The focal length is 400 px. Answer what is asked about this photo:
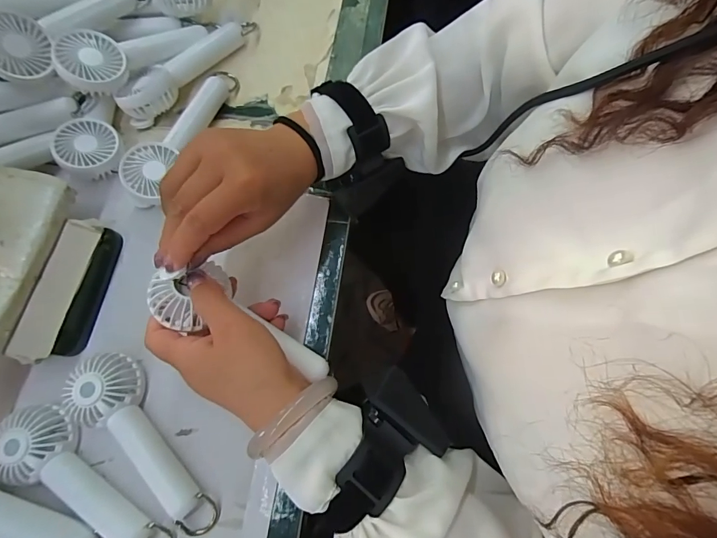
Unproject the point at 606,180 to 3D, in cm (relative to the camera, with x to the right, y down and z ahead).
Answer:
(12.5, -4.5, 19.8)

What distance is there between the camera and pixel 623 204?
188 millimetres

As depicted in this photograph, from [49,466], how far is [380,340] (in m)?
0.81

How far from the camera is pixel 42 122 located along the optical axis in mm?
386

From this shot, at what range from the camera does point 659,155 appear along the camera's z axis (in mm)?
178

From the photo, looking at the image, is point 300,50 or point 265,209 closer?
point 265,209

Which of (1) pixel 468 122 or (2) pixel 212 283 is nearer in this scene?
(2) pixel 212 283

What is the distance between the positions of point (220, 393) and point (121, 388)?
12.1cm

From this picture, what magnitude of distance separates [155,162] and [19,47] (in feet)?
0.50

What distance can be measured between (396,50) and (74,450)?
0.41 m

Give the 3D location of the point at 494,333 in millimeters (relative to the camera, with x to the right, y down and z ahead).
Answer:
(80, 38, 236)

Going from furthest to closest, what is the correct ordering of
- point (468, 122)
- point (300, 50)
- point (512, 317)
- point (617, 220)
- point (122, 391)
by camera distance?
point (300, 50) → point (468, 122) → point (122, 391) → point (512, 317) → point (617, 220)

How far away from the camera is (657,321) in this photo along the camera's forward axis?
16.2cm

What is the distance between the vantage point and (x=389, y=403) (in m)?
0.27

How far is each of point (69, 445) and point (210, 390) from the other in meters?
0.16

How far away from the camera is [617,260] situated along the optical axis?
17.8 cm

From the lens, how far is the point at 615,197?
19.3 centimetres

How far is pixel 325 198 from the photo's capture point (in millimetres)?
388

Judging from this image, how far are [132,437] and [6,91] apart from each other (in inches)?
13.32

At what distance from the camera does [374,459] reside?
0.25 meters

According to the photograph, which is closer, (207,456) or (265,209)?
(265,209)

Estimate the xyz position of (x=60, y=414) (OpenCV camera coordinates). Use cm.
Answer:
(-24.1, 11.7, 33.3)

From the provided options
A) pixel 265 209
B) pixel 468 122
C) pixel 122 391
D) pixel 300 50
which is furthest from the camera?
pixel 300 50
